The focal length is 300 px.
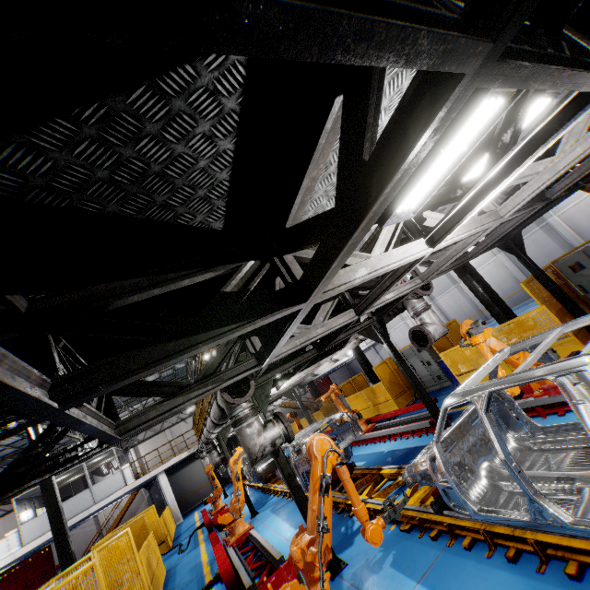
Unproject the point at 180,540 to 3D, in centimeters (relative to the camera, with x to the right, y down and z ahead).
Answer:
(-606, 1297, 1558)

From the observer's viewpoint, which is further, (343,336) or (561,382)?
(343,336)

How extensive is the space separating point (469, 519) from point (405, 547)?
1.31 metres

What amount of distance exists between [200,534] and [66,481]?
17.6m

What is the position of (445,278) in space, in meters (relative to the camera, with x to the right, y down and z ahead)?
(14.06, -1.50, 27.52)

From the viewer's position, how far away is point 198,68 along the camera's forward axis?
139 cm

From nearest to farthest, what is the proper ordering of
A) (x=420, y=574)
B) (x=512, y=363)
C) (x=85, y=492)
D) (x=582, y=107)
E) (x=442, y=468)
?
(x=582, y=107) → (x=442, y=468) → (x=420, y=574) → (x=512, y=363) → (x=85, y=492)

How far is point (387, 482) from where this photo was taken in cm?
725

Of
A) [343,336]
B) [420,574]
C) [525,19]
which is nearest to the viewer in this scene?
[525,19]

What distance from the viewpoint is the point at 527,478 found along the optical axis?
112 inches

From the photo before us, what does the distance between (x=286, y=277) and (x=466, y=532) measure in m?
4.39

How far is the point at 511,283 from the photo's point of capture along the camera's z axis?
2312cm

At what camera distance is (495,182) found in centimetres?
300

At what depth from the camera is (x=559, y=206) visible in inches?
760

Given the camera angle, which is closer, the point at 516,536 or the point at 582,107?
the point at 582,107

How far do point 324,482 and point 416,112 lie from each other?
13.2 feet

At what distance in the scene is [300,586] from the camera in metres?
3.28

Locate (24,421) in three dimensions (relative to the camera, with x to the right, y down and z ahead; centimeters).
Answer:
(-157, 73, 171)

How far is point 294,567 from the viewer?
11.9 ft

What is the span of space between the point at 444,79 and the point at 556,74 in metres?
0.83

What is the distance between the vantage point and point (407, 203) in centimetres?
330

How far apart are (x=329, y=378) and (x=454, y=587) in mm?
41376

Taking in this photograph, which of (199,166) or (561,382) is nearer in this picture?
(199,166)
